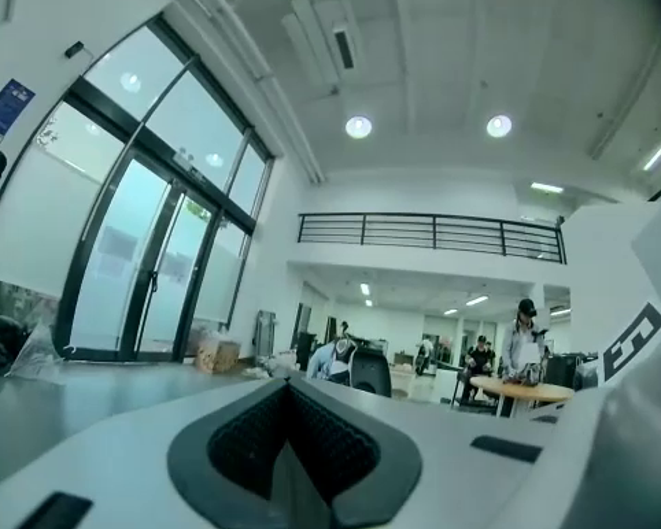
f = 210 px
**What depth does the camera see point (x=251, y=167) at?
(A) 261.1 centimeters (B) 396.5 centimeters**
B

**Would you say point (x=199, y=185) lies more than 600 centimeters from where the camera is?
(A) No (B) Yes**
A

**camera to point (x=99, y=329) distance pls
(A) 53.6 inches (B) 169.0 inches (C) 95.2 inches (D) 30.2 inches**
A

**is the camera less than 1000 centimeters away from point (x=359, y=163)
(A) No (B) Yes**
B

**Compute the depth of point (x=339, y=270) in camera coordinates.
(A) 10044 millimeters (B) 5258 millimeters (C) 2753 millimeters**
B

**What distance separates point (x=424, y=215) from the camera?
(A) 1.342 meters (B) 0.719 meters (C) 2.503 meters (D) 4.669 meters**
D

